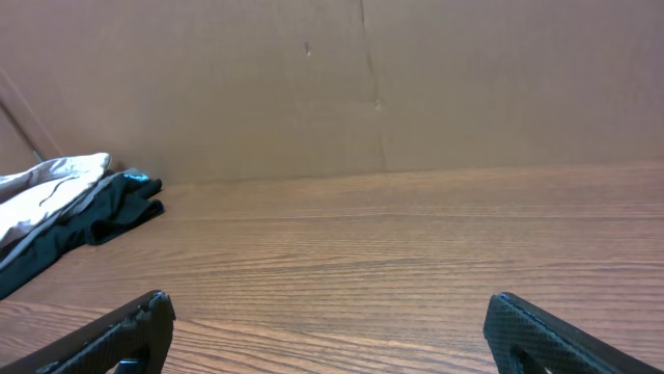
the surface at <123, 126> depth (from camera) (cm) = 75.4
greater camera distance (the surface at <30, 34>, the surface at <398, 316>) = surface at <30, 34>
more remote of the surface at <208, 81> and the surface at <144, 244> = surface at <208, 81>
range to the surface at <528, 74> (cm) = 49.9
distance camera to the surface at <403, 297> (cm) = 34.8
3D distance between the surface at <123, 126> and the surface at <208, 81> (cm) = 26.5
line length the surface at <144, 244> to the surface at <403, 297> (cm) = 43.6
